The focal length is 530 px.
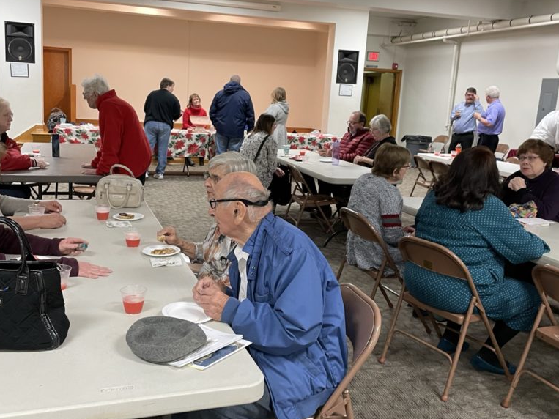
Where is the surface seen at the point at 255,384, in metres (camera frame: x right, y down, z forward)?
(-0.06, 0.44, 1.34)

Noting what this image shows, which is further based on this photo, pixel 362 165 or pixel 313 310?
pixel 362 165

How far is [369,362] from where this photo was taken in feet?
10.2

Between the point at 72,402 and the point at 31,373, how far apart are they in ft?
0.58

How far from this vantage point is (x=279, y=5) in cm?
1082

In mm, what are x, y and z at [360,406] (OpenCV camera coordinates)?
(395, 961, 2662)

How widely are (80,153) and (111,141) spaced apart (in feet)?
4.67

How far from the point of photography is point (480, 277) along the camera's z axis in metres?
2.78

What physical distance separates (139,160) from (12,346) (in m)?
3.13

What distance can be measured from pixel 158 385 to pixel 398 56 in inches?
538

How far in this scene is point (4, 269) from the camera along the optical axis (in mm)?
1348

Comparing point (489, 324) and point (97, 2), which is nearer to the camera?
point (489, 324)

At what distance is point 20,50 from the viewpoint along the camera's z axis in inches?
346

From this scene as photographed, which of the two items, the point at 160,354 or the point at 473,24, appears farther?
the point at 473,24

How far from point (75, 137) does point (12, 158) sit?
4.52 m

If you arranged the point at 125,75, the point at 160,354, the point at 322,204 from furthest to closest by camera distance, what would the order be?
the point at 125,75
the point at 322,204
the point at 160,354

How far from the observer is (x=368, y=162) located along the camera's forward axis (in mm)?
6220

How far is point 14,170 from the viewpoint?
4.06 meters

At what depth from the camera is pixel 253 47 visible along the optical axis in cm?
1277

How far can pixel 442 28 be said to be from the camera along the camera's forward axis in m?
12.6

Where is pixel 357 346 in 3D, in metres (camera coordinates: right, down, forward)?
(0.26, 0.46, 1.83)

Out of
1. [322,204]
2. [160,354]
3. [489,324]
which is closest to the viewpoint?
[160,354]

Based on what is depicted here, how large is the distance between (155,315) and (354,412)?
52.9 inches
